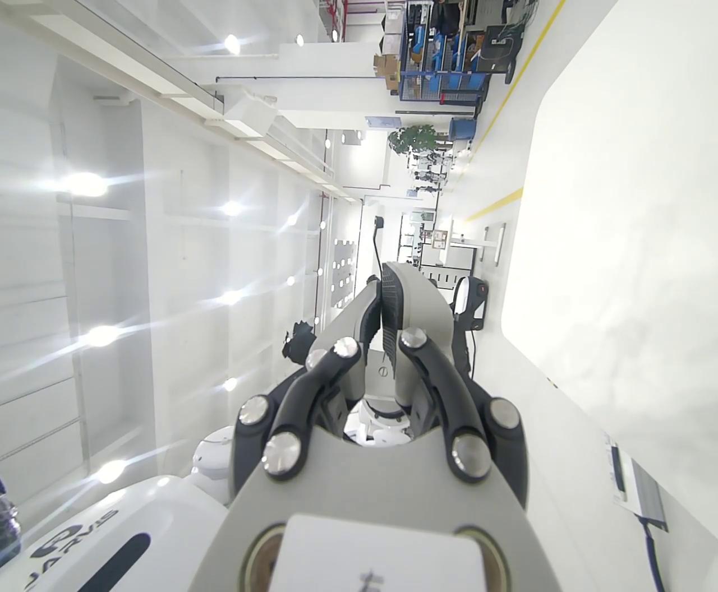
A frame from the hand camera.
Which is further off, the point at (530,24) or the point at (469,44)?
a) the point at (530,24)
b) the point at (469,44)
b
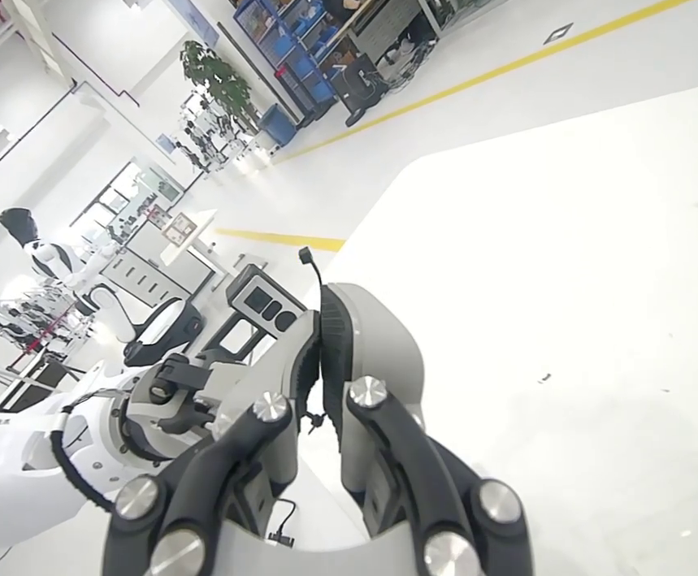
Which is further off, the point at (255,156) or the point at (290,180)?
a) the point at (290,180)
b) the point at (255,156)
b
